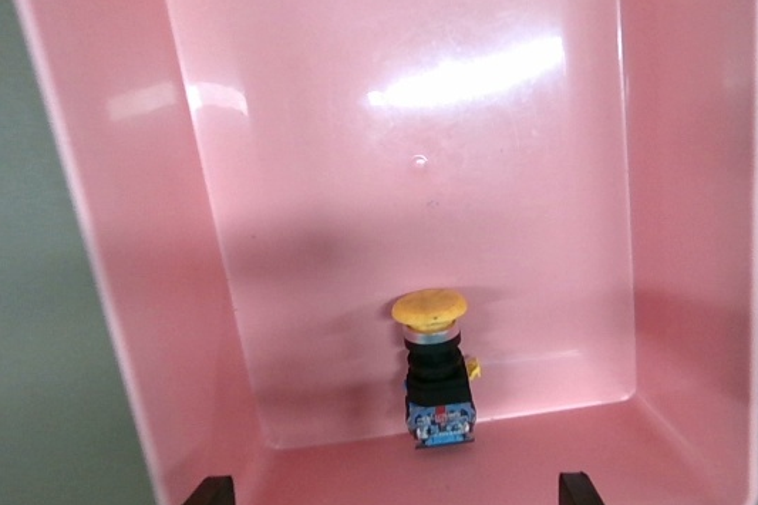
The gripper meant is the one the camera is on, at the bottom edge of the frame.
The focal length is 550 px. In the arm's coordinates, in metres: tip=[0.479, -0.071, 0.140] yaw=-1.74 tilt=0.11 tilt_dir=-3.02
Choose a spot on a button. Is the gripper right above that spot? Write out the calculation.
Button: at (434, 367)
Where the gripper would land: (402, 346)
Offset right in the image ≈ 0.017 m
Offset up in the image ≈ -0.008 m
Image right, in the arm's axes = (cos(yaw), sin(yaw)) = (cos(-1.74), sin(-1.74)) = (-0.168, -0.986)
Image up, in the arm's axes = (-sin(yaw), cos(yaw)) = (0.986, -0.168)
Move = offset right × image right + offset up × image up = 0.017 × (-0.168, -0.986) + (-0.008) × (0.986, -0.168) = (-0.011, -0.015) m
New position = tip + move = (0.479, -0.071) + (-0.011, -0.015) = (0.468, -0.086) m
Distance to move = √((-0.011)² + (-0.015)²) = 0.019 m
Lined up (within 0.02 m)? 0.019 < 0.02, so yes
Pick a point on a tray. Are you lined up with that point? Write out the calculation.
Tray: at (686, 154)
Where the gripper would land: (402, 346)
Offset right in the image ≈ 0.124 m
Offset up in the image ≈ 0.095 m
Image right, in the arm's axes = (cos(yaw), sin(yaw)) = (cos(-1.74), sin(-1.74)) = (-0.168, -0.986)
Image up, in the arm's axes = (-sin(yaw), cos(yaw)) = (0.986, -0.168)
Move = offset right × image right + offset up × image up = 0.124 × (-0.168, -0.986) + 0.095 × (0.986, -0.168) = (0.073, -0.138) m
New position = tip + move = (0.479, -0.071) + (0.073, -0.138) = (0.552, -0.209) m
Distance to move = √(0.073² + (-0.138)²) = 0.156 m
Lined up (within 0.02 m)? 0.156 ≥ 0.02, so no
